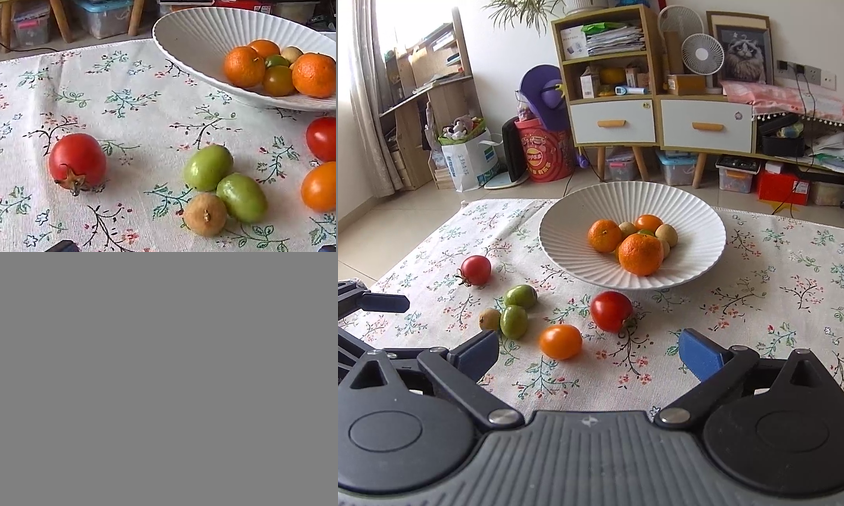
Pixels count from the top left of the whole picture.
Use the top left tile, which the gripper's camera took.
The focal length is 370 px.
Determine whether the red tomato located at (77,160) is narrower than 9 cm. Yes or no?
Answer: yes
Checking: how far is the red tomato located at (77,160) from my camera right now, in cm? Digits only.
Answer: 22.2
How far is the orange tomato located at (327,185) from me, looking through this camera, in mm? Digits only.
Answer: 222
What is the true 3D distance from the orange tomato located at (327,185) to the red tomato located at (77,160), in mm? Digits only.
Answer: 158
